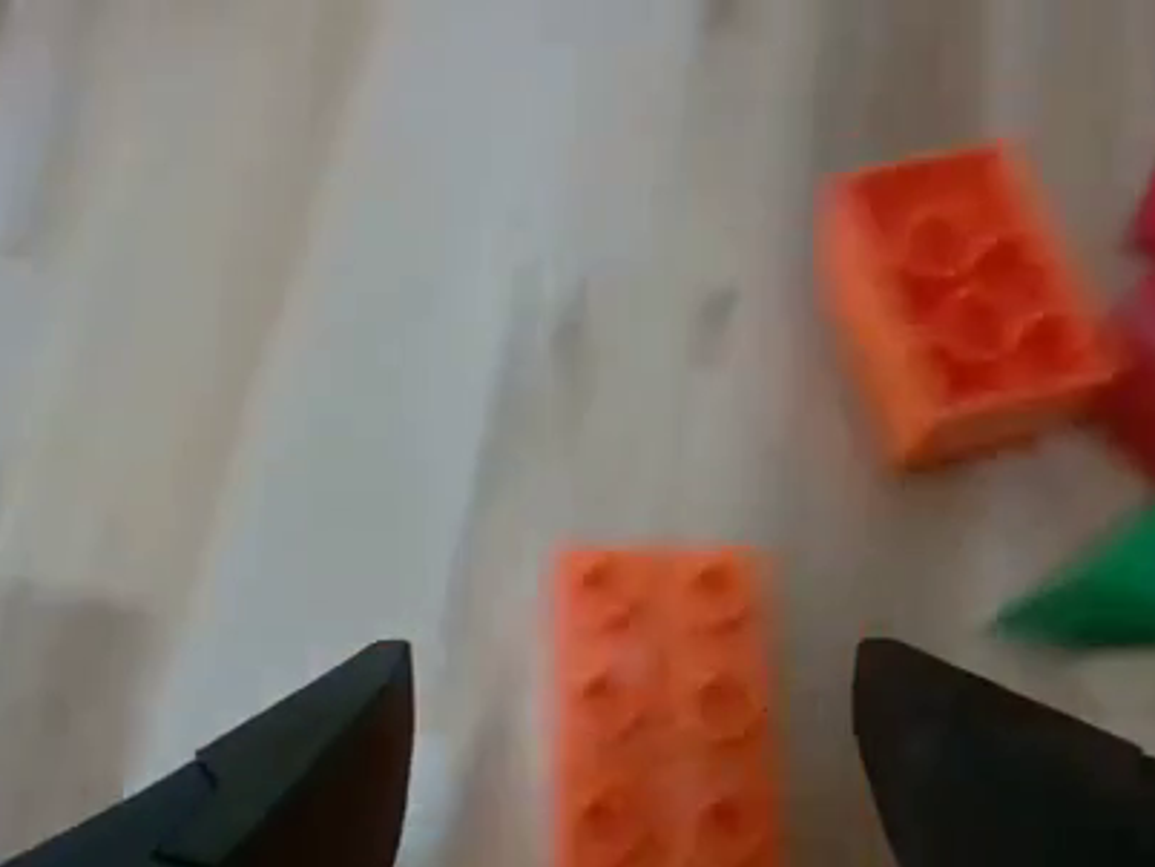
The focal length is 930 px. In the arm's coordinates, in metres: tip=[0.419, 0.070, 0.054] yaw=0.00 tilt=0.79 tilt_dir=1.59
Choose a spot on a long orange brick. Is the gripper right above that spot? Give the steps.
Long orange brick: at (668, 759)
Spot straight below the gripper: (623, 726)
Error right in the image ≈ 0.006 m
Error up in the image ≈ -0.004 m
Image right, in the arm's axes = (cos(yaw), sin(yaw)) = (cos(0.00), sin(0.00)) = (1.000, 0.000)
Image up, in the arm's axes = (-sin(yaw), cos(yaw)) = (0.000, 1.000)
Move = error right × image right + error up × image up = 0.006 × (1.000, 0.000) + (-0.004) × (0.000, 1.000) = (0.006, -0.004) m
New position = tip + move = (0.419, 0.070) + (0.006, -0.004) = (0.425, 0.066) m
Distance to move = √(0.006² + (-0.004)²) = 0.007 m
Lined up (within 0.02 m)? 0.007 < 0.02, so yes
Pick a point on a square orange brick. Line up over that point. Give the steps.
Square orange brick: at (966, 297)
Spot straight below the gripper: (623, 726)
Error right in the image ≈ 0.058 m
Error up in the image ≈ 0.068 m
Image right, in the arm's axes = (cos(yaw), sin(yaw)) = (cos(0.00), sin(0.00)) = (1.000, 0.000)
Image up, in the arm's axes = (-sin(yaw), cos(yaw)) = (0.000, 1.000)
Move = error right × image right + error up × image up = 0.058 × (1.000, 0.000) + 0.068 × (0.000, 1.000) = (0.058, 0.068) m
New position = tip + move = (0.419, 0.070) + (0.058, 0.068) = (0.477, 0.138) m
Distance to move = √(0.058² + 0.068²) = 0.089 m
Lined up to begin with (within 0.02 m)? 0.089 ≥ 0.02, so no
